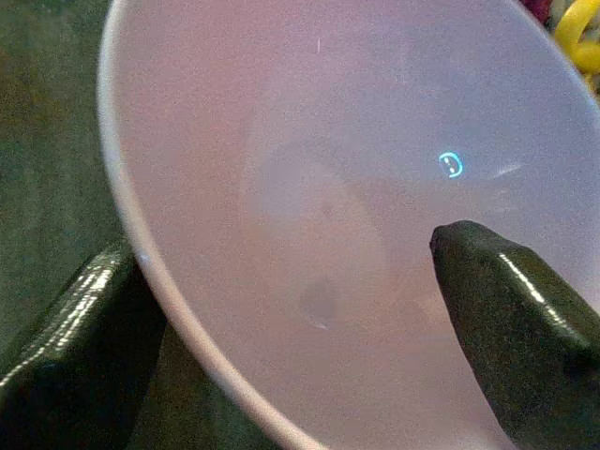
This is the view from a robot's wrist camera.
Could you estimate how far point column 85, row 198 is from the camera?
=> around 10.5 centimeters
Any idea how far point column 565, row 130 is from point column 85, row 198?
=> around 17.5 centimeters
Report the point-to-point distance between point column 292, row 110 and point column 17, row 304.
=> around 9.6 centimeters
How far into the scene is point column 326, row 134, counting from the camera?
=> around 13.9 centimeters
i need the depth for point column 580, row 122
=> around 15.0 centimeters
